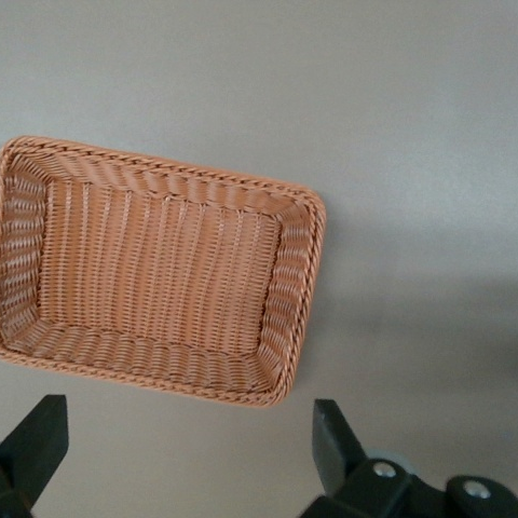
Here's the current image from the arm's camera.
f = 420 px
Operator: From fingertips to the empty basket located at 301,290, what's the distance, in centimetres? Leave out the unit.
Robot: 30.0
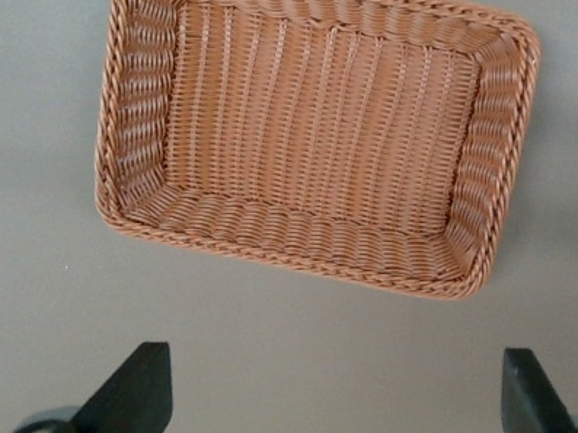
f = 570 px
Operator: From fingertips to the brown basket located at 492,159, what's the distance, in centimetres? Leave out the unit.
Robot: 34.6
